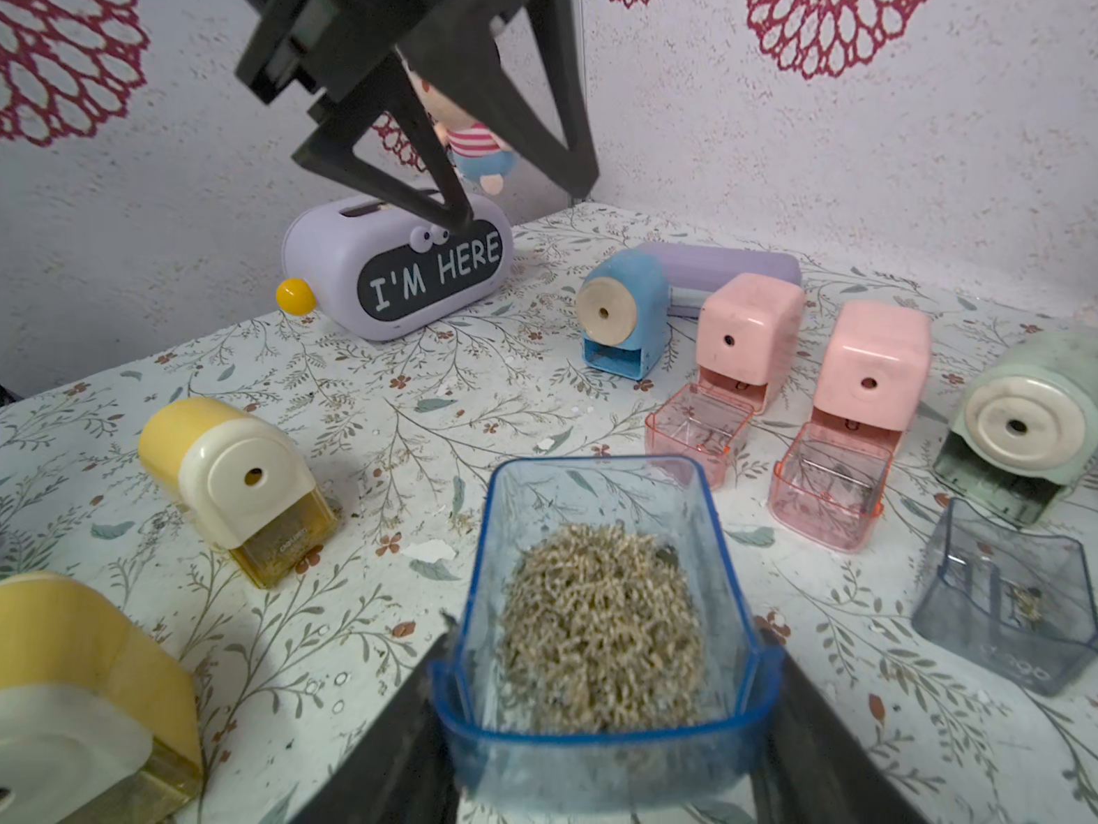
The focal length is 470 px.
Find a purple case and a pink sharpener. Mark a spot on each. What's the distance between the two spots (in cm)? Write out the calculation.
Purple case: at (697, 267), depth ≈ 44.7 cm
Pink sharpener: at (865, 392), depth ≈ 27.5 cm
Difference in the image plane ≈ 13.0 cm
Depth difference = 44.7 - 27.5 = 17.2 cm
Straight-line distance = √(difference in the image plane² + depth difference²) = √(13.0² + 17.2²) = 21.6 cm
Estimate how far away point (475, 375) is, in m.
0.404
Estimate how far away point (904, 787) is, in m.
0.179
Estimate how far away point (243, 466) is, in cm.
22.1
